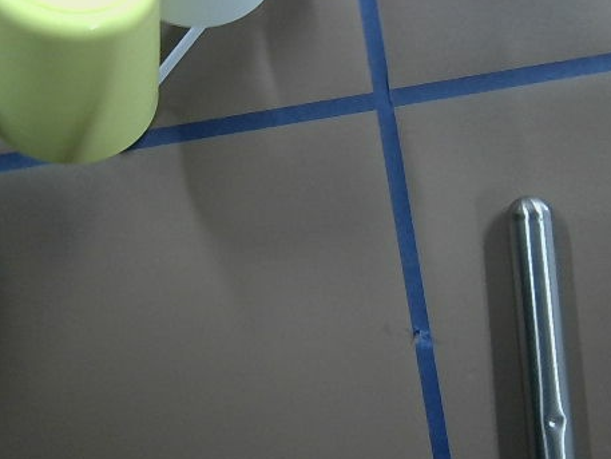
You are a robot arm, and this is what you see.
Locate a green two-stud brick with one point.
Not found
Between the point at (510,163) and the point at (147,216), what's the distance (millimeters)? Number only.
203
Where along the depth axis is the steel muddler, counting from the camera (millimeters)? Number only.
332
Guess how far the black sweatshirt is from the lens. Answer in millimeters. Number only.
No black sweatshirt in view
